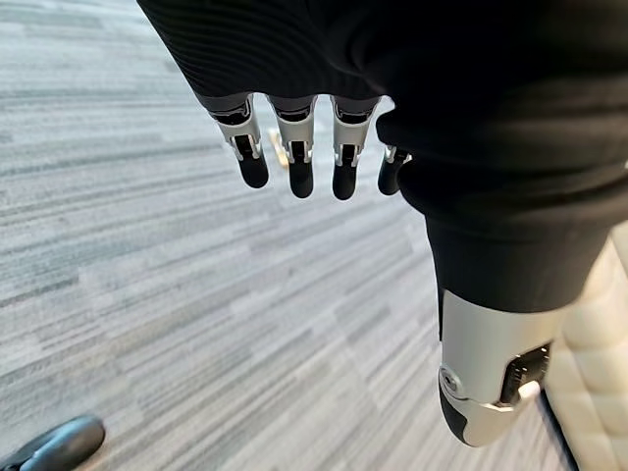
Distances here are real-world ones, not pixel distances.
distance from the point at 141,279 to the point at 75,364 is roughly 16.7cm
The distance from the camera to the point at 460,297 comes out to 7.1cm.
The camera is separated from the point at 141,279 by 58.0cm.
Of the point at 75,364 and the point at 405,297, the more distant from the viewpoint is the point at 405,297.
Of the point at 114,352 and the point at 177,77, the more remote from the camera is the point at 177,77.
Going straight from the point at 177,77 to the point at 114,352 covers 63.1cm.
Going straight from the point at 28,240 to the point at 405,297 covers 96.6cm.
